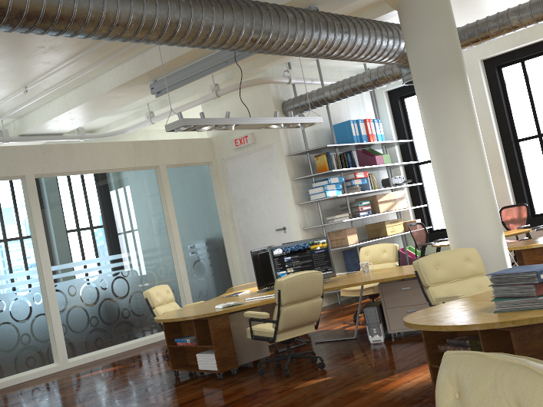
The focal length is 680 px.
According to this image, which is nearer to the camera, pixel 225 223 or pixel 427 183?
pixel 225 223

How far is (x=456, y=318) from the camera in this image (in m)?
4.67

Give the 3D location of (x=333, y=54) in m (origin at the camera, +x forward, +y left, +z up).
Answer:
(8.32, -0.67, 1.70)

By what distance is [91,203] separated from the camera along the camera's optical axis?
1096 centimetres

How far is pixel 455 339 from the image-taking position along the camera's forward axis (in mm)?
4861

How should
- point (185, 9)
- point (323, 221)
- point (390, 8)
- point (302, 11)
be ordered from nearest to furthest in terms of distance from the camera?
point (185, 9)
point (302, 11)
point (390, 8)
point (323, 221)

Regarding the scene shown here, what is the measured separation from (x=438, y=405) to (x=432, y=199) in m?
18.9

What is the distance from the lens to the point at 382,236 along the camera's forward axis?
1396 centimetres

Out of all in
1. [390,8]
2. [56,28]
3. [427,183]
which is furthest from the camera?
[427,183]

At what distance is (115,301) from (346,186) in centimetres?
488

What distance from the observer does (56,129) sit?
1237cm

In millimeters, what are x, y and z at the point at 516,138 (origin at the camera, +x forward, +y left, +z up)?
(14558, -4434, 1209)

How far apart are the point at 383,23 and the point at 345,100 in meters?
5.58

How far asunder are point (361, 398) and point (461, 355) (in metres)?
3.82

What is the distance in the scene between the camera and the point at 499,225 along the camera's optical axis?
7981 mm

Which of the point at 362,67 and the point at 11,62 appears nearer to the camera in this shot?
the point at 11,62

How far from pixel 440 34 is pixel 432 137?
108cm

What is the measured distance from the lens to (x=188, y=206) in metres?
12.8

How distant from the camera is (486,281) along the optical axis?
6.75 metres

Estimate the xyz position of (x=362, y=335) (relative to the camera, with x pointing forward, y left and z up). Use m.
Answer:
(9.02, -1.09, -1.65)

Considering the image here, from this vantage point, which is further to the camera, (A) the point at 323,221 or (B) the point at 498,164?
(B) the point at 498,164

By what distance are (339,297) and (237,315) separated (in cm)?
515

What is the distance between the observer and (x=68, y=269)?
407 inches
